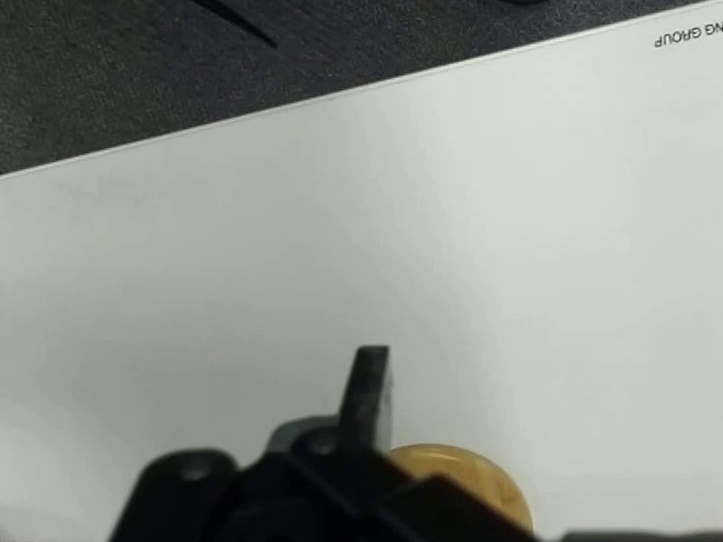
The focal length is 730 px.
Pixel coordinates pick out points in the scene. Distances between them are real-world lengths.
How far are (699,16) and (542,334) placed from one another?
9.38 inches

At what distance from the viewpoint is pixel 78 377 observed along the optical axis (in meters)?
0.577

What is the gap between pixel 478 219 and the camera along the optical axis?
19.83 inches

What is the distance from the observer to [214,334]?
1.815 ft

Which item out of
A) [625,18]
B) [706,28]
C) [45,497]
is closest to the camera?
[706,28]

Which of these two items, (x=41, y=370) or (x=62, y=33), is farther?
(x=62, y=33)

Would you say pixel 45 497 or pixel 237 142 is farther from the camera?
pixel 45 497

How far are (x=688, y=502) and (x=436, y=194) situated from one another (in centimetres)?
32.0

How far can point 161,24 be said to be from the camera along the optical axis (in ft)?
4.244

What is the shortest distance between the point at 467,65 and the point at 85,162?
269 mm

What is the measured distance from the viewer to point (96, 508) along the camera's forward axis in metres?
0.615

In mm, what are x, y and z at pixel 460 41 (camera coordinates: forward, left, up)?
(1224, -168, 389)

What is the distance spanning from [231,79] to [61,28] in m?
0.301

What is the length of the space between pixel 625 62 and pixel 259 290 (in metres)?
0.297

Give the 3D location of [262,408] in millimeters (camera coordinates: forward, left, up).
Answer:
(569, 74, -105)

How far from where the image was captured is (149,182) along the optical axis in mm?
524

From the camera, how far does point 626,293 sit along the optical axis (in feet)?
1.663

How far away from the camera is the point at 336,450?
0.115 metres

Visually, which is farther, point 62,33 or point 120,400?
point 62,33

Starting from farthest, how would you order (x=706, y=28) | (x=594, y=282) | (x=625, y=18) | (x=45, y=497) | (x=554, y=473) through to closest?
(x=625, y=18) → (x=45, y=497) → (x=554, y=473) → (x=594, y=282) → (x=706, y=28)

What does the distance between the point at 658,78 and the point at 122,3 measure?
1074 mm

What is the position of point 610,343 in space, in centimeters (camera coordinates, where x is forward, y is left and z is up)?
(52.0, -18.3, -5.4)

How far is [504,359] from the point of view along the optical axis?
1.750ft
